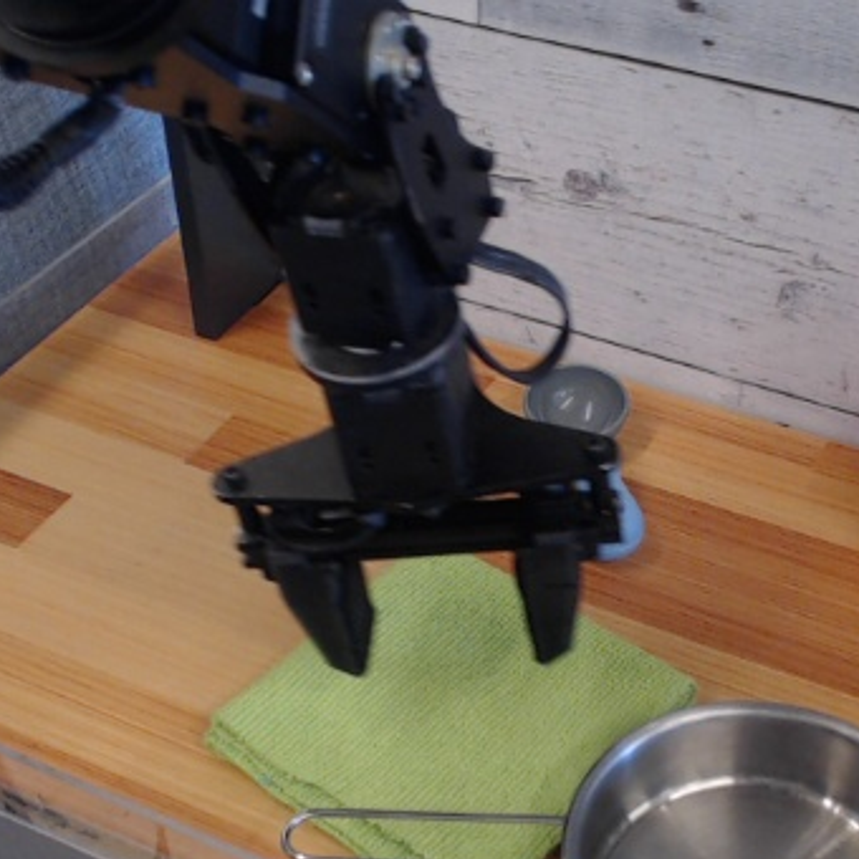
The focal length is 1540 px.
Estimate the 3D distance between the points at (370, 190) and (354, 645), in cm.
13.9
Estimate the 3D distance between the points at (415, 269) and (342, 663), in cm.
12.9
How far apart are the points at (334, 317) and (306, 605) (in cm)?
9.2
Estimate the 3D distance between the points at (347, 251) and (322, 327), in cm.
2.4
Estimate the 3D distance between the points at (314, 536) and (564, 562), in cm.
6.6
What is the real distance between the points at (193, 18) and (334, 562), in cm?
18.8
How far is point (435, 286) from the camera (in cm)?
34.4
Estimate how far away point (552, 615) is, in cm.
40.6
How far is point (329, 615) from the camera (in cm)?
40.8
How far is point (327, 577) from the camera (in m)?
0.398
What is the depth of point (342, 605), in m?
0.412
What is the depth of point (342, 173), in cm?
33.5
